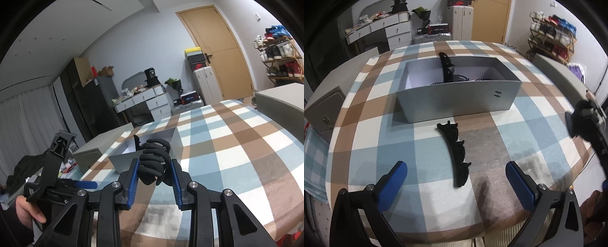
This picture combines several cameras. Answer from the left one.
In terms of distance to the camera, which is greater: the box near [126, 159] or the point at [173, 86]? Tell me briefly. My answer is the point at [173, 86].
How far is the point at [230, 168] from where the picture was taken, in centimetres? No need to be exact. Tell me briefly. Close to 17 centimetres.
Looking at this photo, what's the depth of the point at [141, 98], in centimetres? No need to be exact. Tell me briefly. Looks like 183 centimetres.
